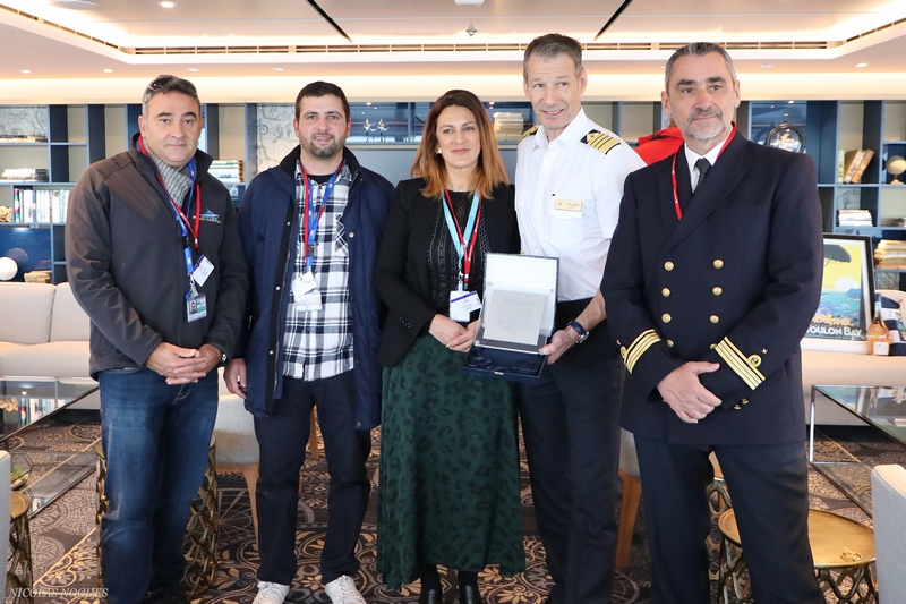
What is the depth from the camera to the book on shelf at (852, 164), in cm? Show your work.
Opposite edges: (862, 149), (843, 183)
True span across the view ≈ 38.8 cm
Apparent span = √((862 - 843)² + (183 - 149)²) = 39 px
Focal length ≈ 790 px
Distance = focal length × true span / apparent span = 790 × 38.8 / 39 = 785.9 cm
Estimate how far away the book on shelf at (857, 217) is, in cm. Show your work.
Opposite edges: (837, 217), (872, 217)
True span across the view ≈ 35.2 cm
Apparent span = 872 - 837 = 35 px
Distance = focal length × true span / apparent span = 790 × 35.2 / 35 = 794.5 cm
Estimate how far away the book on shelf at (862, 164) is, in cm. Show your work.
Opposite edges: (871, 149), (854, 183)
True span across the view ≈ 38.4 cm
Apparent span = √((871 - 854)² + (183 - 149)²) = 38 px
Distance = focal length × true span / apparent span = 790 × 38.4 / 38 = 798.3 cm
